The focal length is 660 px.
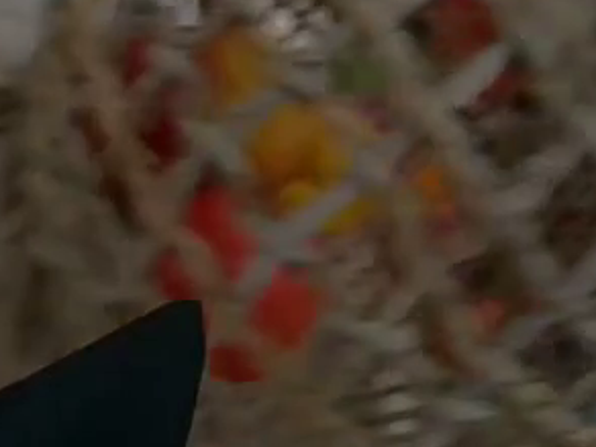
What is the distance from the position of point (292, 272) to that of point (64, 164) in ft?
0.250

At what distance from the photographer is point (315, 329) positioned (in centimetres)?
15.6

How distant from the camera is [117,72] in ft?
0.555

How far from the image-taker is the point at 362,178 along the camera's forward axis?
0.141 metres

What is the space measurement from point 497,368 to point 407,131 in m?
0.060

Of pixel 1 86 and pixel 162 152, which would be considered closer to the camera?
pixel 162 152

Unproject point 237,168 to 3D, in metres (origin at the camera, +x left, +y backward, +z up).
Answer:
(0.013, -0.153, 0.013)

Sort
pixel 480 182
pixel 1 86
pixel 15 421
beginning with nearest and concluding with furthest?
pixel 15 421, pixel 480 182, pixel 1 86

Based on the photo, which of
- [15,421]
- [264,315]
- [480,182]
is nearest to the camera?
[15,421]

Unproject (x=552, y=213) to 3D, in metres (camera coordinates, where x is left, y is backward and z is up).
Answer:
(-0.053, -0.134, 0.002)

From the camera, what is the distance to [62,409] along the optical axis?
2.76 inches

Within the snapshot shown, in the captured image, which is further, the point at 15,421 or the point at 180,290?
the point at 180,290

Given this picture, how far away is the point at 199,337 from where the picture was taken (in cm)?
10.8

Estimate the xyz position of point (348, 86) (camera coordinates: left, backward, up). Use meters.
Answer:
(-0.011, -0.139, 0.029)

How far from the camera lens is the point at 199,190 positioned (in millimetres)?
159

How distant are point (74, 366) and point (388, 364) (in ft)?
0.290

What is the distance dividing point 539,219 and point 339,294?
47mm

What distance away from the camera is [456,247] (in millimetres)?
138

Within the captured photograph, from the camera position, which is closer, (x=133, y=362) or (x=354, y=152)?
(x=133, y=362)

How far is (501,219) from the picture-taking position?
0.439 feet

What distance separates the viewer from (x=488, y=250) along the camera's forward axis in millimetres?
137

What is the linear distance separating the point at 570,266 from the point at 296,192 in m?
0.062

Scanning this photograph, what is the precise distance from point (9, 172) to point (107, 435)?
19.5 cm
